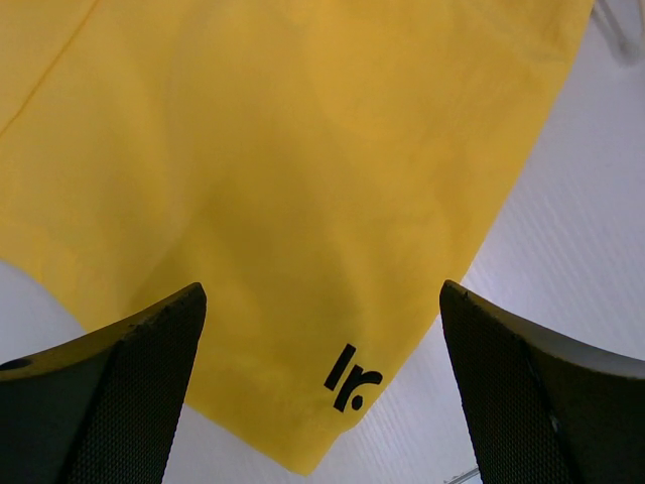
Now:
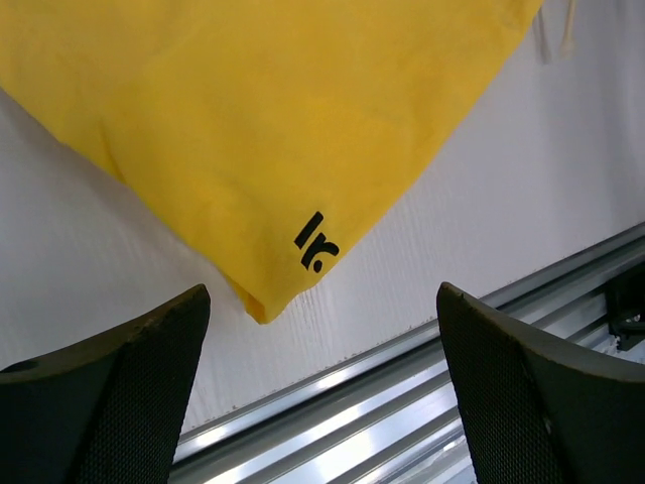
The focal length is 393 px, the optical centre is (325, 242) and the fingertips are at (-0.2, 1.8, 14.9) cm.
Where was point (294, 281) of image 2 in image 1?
[327, 431]
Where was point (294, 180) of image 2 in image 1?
[319, 320]
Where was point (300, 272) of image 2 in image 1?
[334, 418]
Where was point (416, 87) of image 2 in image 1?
[438, 177]
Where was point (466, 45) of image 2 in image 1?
[491, 108]
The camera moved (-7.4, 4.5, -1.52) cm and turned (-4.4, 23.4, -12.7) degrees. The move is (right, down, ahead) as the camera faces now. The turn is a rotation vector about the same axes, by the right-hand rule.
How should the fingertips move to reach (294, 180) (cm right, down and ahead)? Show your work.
In image 1: (319, 320)
Lens distortion: small
With the camera's turn undone = (319, 320) rotated by (4.4, -23.4, 12.7) degrees = (134, 273)
Disparity in x = 134 - 294 = -160 px
Pixels from centre = 134 - 325 = -191 px
Depth = (focal length * move right - pixels from centre * move ahead) / disparity = (393 * (-7.4) - (-191) * (-1.52)) / (-160) = (-2908.2 - 290.32) / (-160) = -3198.52 / (-160) = 20.0 cm
Right of the camera = (x - centre x) * depth / focal length = (294 - 325) * 20.0 / 393 = -1.6 cm
Down from the camera = (y - centre y) * depth / focal length = (180 - 242) * 20.0 / 393 = -3.2 cm
From the fingertips = (right, down, depth) - fingertips = (-1.6, -3.2, 20.0) - (-0.2, 1.8, 14.9) = (-1.4, -5.0, 5.1) cm
Between the fingers? no
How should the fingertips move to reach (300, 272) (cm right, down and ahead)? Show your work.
In image 1: (334, 418)
Lens distortion: small
With the camera's turn undone = (334, 418) rotated by (4.4, -23.4, 12.7) degrees = (129, 377)
Disparity in x = 129 - 300 = -171 px
Pixels from centre = 129 - 325 = -196 px
Depth = (focal length * move right - pixels from centre * move ahead) / disparity = (393 * (-7.4) - (-196) * (-1.52)) / (-171) = (-2908.2 - 297.92) / (-171) = -3206.12 / (-171) = 18.7 cm
Right of the camera = (x - centre x) * depth / focal length = (300 - 325) * 18.7 / 393 = -1.2 cm
Down from the camera = (y - centre y) * depth / focal length = (272 - 242) * 18.7 / 393 = 1.4 cm
From the fingertips = (right, down, depth) - fingertips = (-1.2, 1.4, 18.7) - (-0.2, 1.8, 14.9) = (-1.0, -0.4, 3.8) cm
Between the fingers? no
